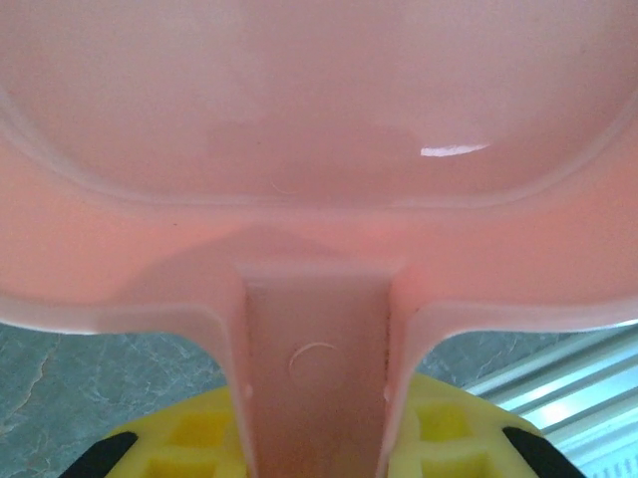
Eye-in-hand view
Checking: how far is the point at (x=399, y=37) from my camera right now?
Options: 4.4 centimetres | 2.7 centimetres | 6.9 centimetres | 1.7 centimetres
6.9 centimetres

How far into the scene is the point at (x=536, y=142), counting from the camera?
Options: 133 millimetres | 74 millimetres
74 millimetres

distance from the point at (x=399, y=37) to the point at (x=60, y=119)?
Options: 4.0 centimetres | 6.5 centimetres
6.5 centimetres

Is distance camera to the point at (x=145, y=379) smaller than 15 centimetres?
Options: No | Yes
No

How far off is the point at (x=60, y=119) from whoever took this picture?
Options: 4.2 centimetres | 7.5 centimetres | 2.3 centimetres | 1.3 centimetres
7.5 centimetres

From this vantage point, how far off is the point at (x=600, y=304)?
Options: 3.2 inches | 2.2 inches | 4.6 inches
2.2 inches

